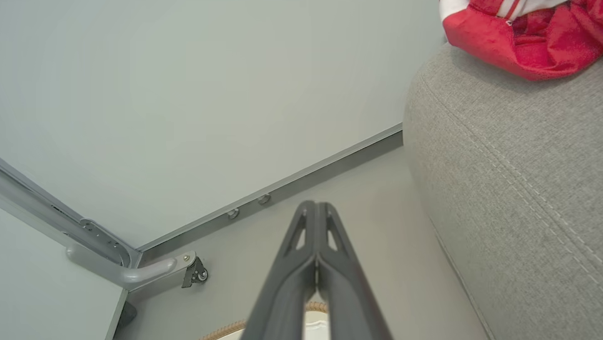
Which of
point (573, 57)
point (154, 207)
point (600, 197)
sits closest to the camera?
point (600, 197)

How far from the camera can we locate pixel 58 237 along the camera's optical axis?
66.3cm

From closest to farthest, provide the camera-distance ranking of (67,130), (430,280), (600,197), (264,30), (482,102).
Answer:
(600,197), (482,102), (430,280), (264,30), (67,130)

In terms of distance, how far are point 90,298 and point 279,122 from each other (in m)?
0.58

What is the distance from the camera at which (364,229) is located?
2.108ft

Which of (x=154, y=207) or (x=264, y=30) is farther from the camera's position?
(x=154, y=207)

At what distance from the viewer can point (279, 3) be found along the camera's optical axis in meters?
0.54

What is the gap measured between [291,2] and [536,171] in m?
0.48

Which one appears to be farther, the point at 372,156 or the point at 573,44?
the point at 372,156

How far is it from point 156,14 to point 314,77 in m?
0.30

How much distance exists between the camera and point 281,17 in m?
0.56

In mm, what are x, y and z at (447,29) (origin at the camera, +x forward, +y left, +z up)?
(280, -133, 127)

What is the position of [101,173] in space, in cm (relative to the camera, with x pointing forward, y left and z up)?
(70.9, 46.4, -0.9)

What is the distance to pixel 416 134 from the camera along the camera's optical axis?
35.0 cm

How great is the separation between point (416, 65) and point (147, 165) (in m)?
0.63

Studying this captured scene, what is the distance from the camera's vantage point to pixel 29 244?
603 mm

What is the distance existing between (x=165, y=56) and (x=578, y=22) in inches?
23.05

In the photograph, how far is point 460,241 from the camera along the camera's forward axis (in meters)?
0.28

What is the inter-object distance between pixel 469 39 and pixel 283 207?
0.63 meters

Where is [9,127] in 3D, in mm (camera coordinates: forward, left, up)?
(615, 599, 88)

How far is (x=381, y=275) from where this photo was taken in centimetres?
55.0

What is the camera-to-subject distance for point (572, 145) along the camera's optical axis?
0.19 metres

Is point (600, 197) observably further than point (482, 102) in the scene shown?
No
